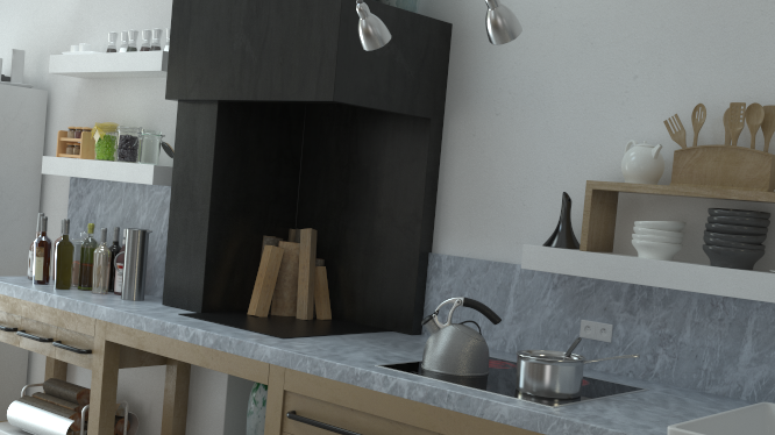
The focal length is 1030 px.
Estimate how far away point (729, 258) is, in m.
3.533
